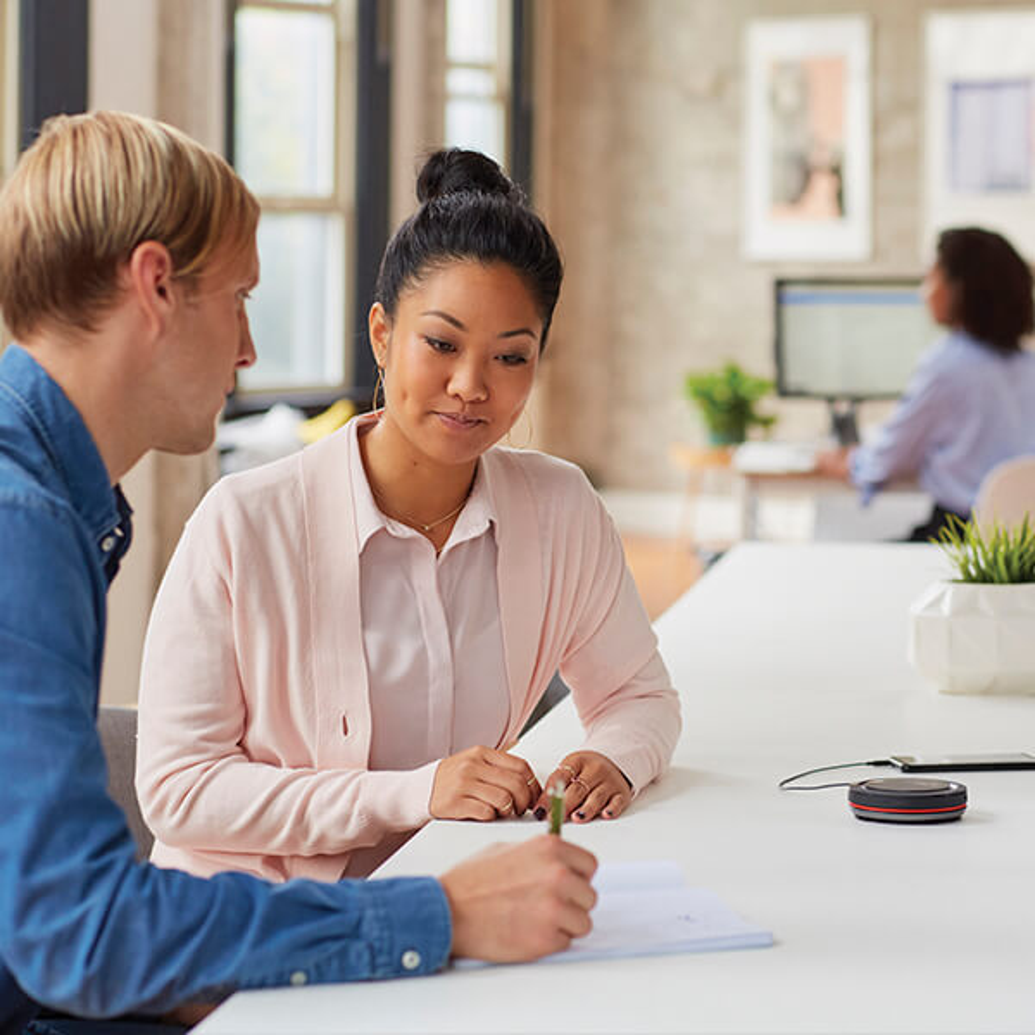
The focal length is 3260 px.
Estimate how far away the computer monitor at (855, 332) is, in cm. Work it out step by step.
Edge pixels: (774, 334), (937, 334)
Actual span ≈ 38.4 cm
Span in pixels = 937 − 774 = 163 px
Distance = focal length × actual span ÷ span in pixels = 3260 × 38.4 ÷ 163 = 768.0 cm
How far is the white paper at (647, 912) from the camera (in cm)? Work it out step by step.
Edge pixels: (549, 960), (772, 944)
Actual span ≈ 18.7 cm
Span in pixels = √((772 − 549)² + (960 − 944)²) = 224 px
Distance = focal length × actual span ÷ span in pixels = 3260 × 18.7 ÷ 224 = 272.2 cm
